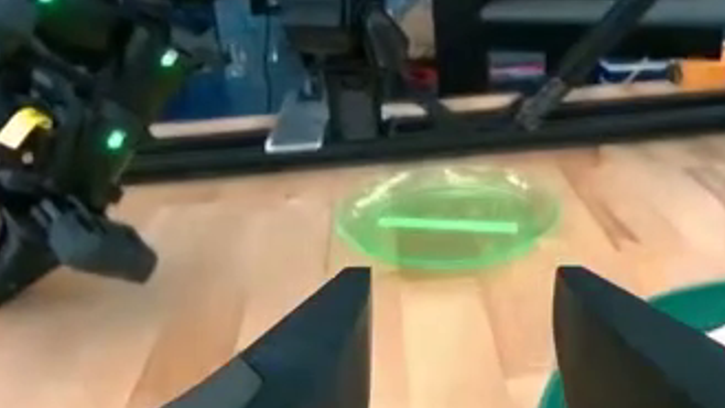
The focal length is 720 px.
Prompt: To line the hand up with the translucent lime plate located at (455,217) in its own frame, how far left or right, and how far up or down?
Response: right: 3.2 centimeters, then down: 15.2 centimeters

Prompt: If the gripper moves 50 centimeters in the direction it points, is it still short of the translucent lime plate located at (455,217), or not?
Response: no

